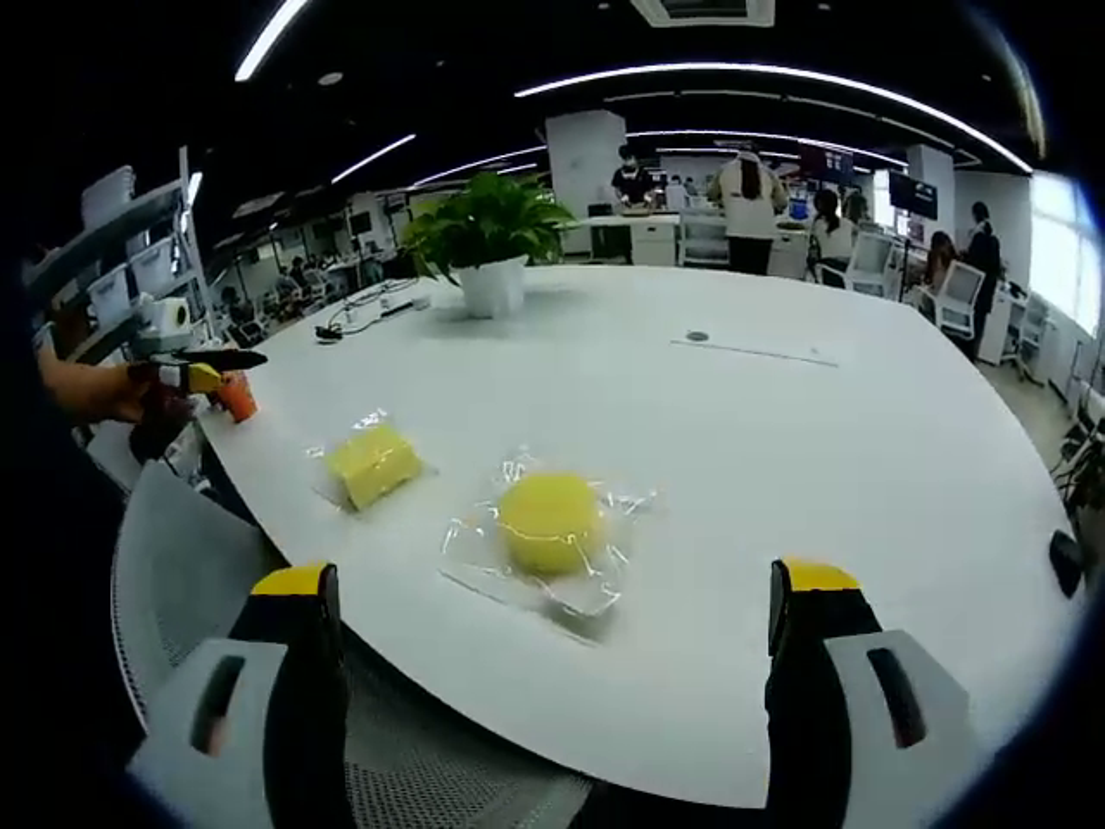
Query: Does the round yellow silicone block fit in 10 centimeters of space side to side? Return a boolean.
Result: True
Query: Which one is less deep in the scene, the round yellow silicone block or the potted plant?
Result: round yellow silicone block
